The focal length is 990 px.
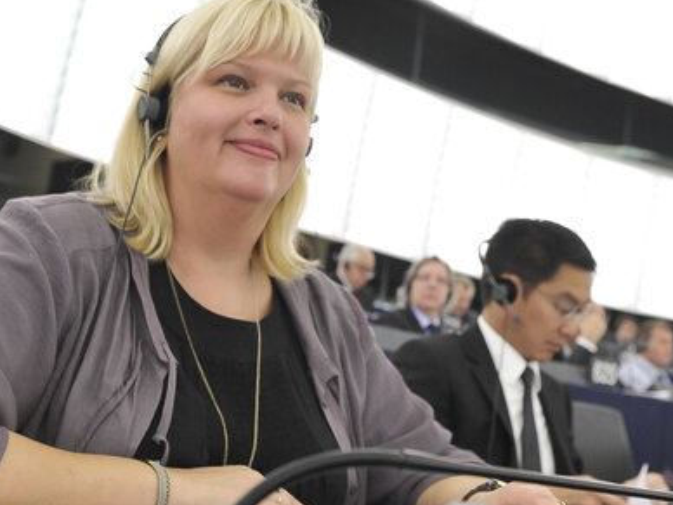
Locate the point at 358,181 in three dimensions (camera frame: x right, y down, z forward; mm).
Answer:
(226, -718, 10023)

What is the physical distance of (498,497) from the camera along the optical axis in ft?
3.64

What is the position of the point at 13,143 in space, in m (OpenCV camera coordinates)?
(-2.21, -0.74, 6.95)

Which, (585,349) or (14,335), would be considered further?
(585,349)

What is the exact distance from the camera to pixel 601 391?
4.53 metres

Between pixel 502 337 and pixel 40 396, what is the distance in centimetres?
160

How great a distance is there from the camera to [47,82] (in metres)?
7.11

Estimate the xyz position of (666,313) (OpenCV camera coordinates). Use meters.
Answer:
(4.45, 0.82, 13.00)

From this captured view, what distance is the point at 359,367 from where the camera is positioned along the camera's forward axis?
4.90ft

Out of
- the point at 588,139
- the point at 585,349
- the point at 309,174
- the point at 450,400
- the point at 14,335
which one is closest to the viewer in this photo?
the point at 14,335

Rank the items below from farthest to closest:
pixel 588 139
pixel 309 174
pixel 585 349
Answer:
1. pixel 588 139
2. pixel 585 349
3. pixel 309 174

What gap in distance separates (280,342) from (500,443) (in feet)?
3.86

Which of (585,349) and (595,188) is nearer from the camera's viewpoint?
(585,349)

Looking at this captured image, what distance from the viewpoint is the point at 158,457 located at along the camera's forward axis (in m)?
1.17

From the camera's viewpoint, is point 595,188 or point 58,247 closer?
point 58,247

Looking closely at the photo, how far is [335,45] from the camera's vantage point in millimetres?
9865

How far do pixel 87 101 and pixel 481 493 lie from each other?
261 inches

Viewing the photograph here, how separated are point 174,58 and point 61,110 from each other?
6.10m

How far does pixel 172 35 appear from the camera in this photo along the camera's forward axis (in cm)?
142

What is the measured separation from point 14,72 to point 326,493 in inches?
245

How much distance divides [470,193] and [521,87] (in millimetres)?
1466

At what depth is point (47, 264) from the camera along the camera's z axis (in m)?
1.17

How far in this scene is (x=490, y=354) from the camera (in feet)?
8.26
